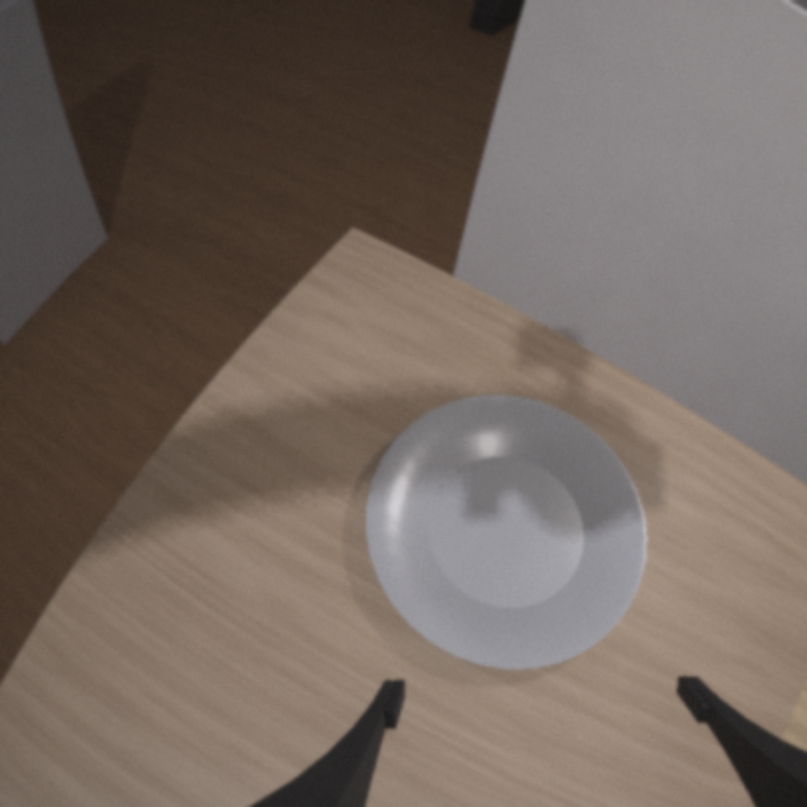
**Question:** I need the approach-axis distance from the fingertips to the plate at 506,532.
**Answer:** About 23.9 cm, forward only.

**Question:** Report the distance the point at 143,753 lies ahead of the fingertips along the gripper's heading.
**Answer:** The point at 143,753: 13.7 cm.

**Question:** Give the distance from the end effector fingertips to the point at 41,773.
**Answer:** approx 32.6 cm

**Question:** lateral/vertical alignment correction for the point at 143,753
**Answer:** I'd say 20.8 cm left and 11.7 cm down.

